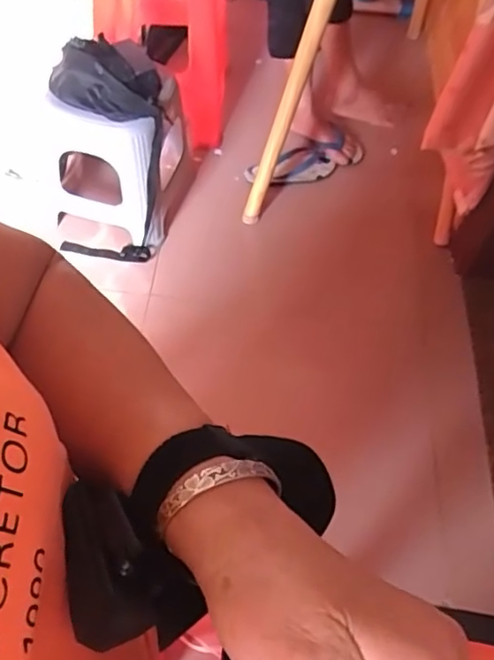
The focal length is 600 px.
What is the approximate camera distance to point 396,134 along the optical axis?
5.377 ft

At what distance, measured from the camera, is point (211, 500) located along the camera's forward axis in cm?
22.9

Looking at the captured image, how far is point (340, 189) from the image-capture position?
162.4 centimetres

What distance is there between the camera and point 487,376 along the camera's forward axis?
1.31m

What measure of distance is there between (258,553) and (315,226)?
55.47 inches

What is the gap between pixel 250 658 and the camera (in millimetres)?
186

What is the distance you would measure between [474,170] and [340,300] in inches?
14.92

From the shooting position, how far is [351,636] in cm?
18.1

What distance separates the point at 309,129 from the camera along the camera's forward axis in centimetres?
168.3

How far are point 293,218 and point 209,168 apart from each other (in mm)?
271

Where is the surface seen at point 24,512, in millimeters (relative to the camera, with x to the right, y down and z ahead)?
(-79, 65, 201)

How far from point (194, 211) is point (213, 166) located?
164 millimetres

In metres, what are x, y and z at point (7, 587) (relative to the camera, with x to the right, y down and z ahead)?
(-0.080, 0.086, 0.187)

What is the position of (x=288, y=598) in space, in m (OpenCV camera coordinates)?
(0.013, 0.086, 0.191)

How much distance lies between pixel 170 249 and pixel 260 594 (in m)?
1.34

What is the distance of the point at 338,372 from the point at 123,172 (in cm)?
65.8

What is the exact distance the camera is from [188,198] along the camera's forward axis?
1.57 m

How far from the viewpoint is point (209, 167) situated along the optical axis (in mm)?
1626
